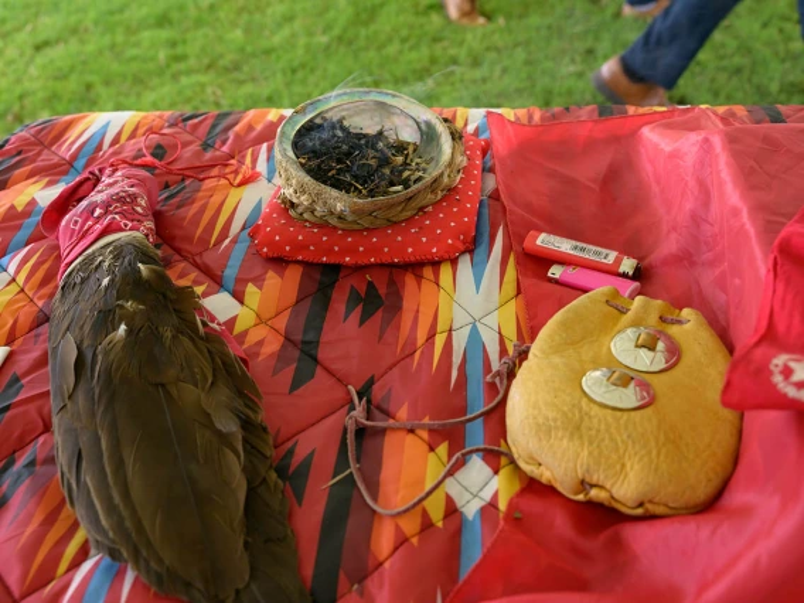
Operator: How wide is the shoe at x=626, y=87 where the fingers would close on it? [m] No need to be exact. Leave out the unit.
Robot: 0.1
